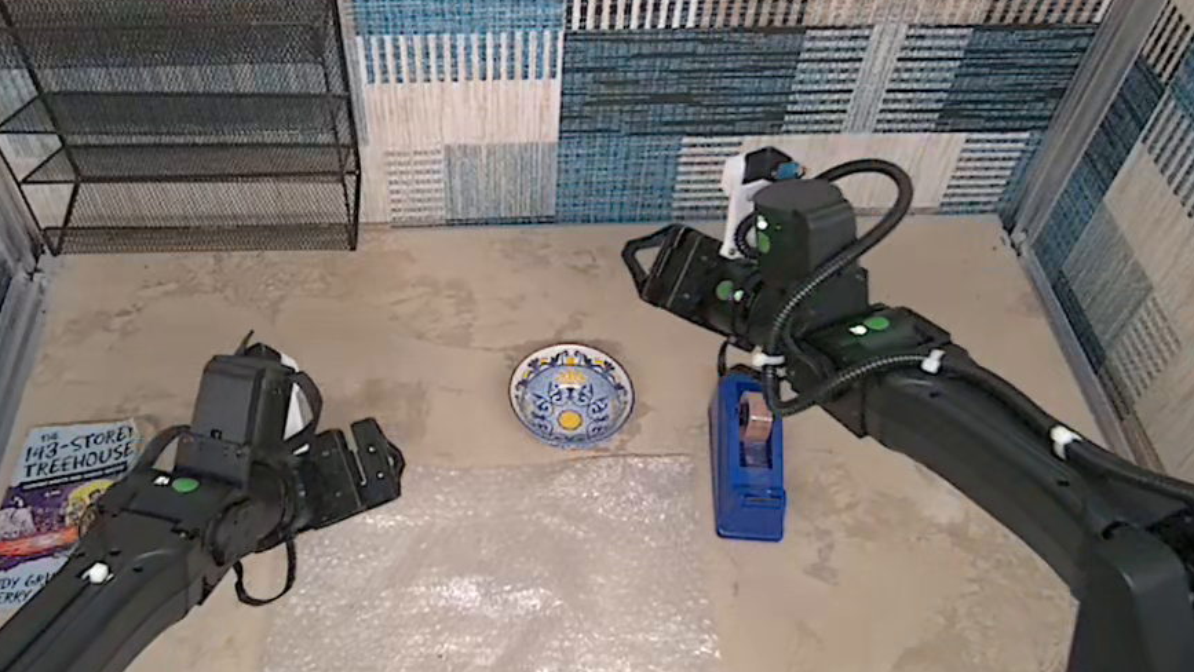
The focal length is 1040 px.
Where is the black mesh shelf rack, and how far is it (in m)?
(157, 95), 1.134 m
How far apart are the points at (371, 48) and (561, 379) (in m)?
0.395
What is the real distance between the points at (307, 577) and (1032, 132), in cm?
92.8
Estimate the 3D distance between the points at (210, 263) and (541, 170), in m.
0.399
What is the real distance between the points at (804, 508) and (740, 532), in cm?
7.9
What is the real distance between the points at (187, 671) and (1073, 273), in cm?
103.1
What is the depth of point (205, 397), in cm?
67.6
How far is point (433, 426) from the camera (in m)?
1.067
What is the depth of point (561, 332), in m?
1.142
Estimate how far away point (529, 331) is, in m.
1.150
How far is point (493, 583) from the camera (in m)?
0.937
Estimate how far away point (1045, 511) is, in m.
0.534
